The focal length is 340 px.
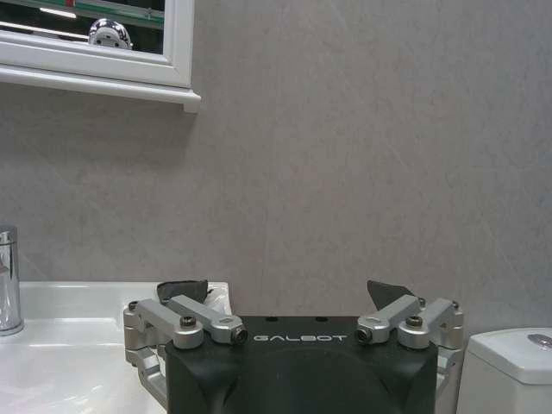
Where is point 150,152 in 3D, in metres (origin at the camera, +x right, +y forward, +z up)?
(-0.248, 0.693, 0.116)

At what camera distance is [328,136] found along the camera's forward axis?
0.78 m

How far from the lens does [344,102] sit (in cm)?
78.2

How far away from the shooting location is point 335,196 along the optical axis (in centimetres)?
80.5

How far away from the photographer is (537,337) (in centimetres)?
90.9

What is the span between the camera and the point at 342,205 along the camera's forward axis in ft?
2.66

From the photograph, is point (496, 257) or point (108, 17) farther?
point (496, 257)

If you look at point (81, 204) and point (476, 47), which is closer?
point (81, 204)

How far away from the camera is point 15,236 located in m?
0.58

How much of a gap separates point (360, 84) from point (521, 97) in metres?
0.47

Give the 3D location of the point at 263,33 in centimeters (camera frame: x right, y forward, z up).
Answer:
(-1.6, 72.0, 37.7)

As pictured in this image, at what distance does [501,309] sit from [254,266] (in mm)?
741

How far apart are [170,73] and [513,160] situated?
904 millimetres

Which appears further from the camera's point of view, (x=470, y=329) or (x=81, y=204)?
(x=470, y=329)

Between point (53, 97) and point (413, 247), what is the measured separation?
2.877 ft

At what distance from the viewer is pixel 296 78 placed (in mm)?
749

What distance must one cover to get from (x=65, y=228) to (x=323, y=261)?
22.19 inches

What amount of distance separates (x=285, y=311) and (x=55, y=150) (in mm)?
601

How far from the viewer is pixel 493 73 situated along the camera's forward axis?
860 millimetres

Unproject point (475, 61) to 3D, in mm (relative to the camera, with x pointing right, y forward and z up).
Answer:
(519, 844, 372)

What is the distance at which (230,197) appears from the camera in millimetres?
745
